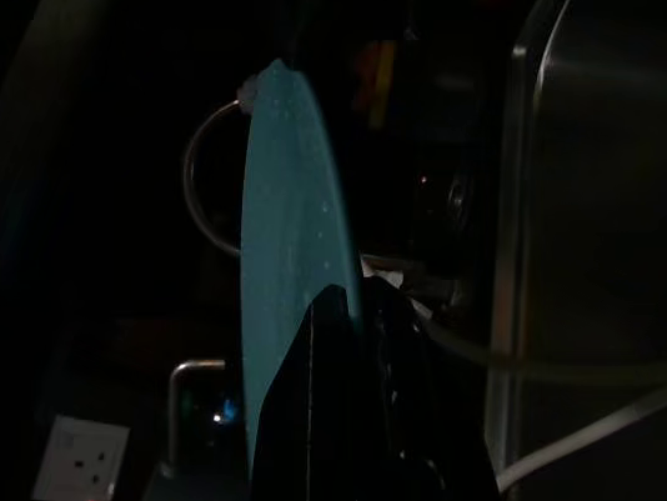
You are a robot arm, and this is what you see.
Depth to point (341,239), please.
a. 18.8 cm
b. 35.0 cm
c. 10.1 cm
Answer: c. 10.1 cm
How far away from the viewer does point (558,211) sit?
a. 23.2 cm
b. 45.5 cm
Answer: b. 45.5 cm
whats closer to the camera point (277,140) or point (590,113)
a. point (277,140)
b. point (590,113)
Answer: a. point (277,140)
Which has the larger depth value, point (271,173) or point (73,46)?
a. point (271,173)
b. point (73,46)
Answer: b. point (73,46)
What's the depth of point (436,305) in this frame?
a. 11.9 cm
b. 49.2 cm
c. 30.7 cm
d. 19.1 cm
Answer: b. 49.2 cm
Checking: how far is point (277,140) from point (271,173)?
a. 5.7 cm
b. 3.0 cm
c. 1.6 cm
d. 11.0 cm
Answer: c. 1.6 cm
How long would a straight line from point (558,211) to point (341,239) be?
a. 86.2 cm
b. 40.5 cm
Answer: b. 40.5 cm
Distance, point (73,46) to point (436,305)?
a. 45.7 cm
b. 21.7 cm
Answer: a. 45.7 cm
